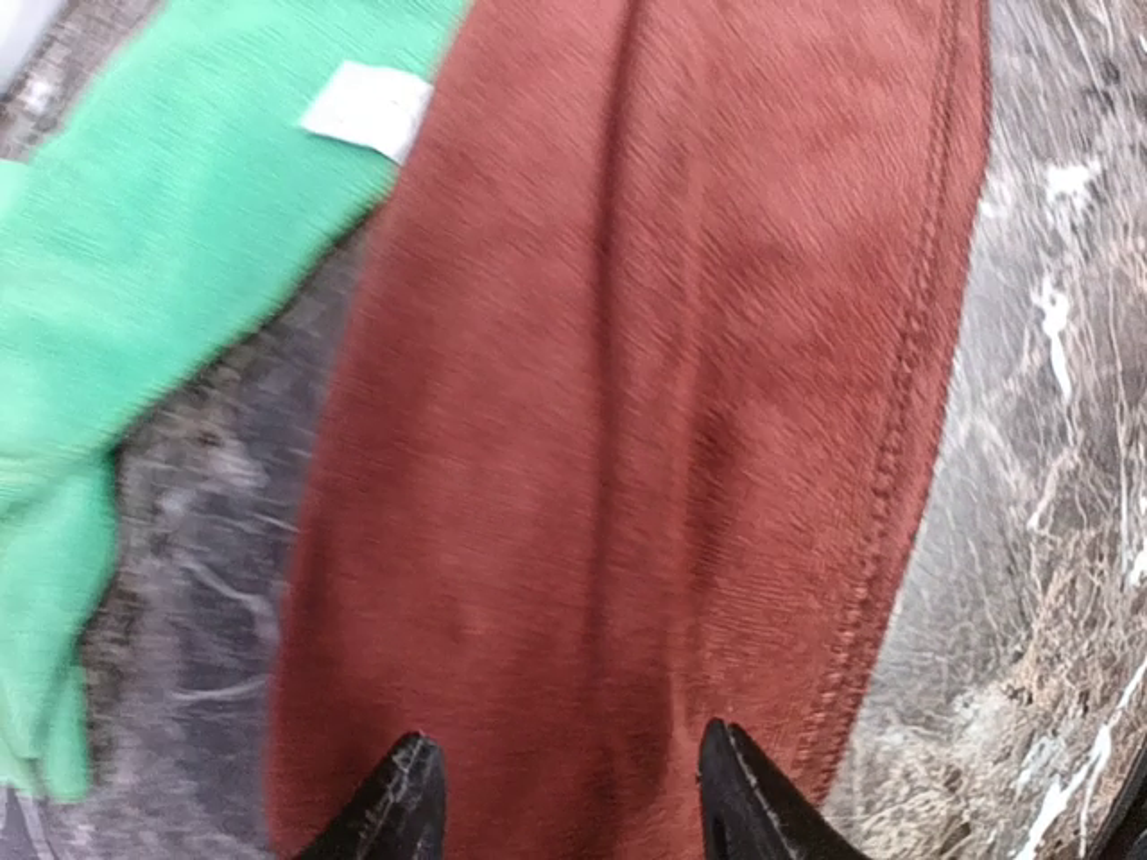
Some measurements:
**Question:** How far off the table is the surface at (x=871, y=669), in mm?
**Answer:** about 0 mm

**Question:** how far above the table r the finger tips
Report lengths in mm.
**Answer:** about 40 mm

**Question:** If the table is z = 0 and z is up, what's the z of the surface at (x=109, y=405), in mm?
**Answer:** about 18 mm

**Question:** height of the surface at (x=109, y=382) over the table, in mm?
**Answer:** about 16 mm

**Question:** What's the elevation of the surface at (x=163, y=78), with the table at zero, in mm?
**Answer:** about 18 mm

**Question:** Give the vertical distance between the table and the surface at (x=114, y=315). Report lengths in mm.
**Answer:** about 16 mm

